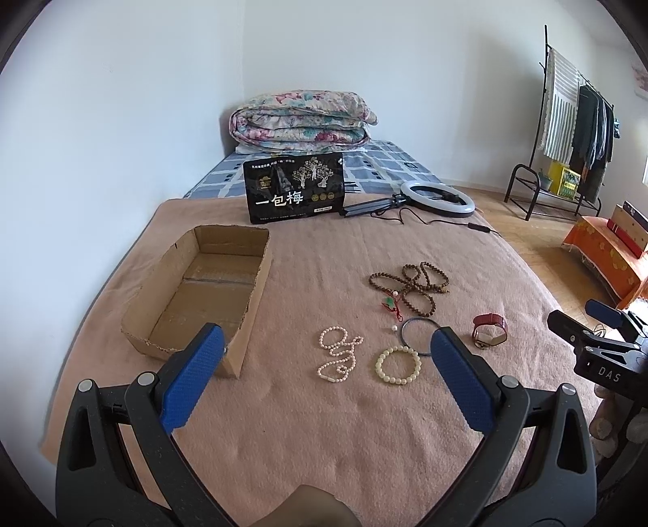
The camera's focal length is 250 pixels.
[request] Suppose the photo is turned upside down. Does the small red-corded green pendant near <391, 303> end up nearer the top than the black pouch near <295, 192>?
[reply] Yes.
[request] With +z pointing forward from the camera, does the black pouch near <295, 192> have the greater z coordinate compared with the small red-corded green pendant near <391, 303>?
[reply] Yes.
